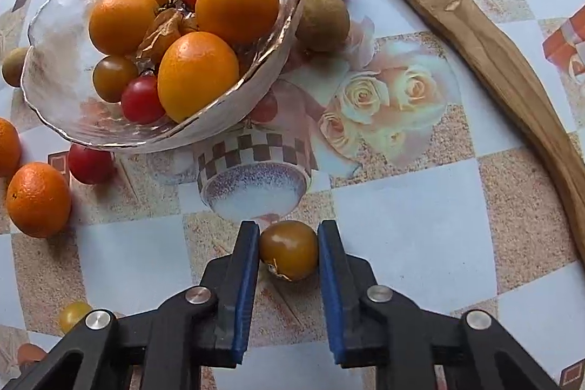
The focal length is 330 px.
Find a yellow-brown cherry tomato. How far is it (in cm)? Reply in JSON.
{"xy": [289, 249], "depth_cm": 11.0}
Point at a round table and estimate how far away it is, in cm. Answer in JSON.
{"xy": [430, 244], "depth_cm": 12.5}
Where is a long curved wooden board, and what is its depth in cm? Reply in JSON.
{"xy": [473, 33], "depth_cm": 12.8}
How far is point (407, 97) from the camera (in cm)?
13.8
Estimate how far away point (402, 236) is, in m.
0.127
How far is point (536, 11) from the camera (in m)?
0.135
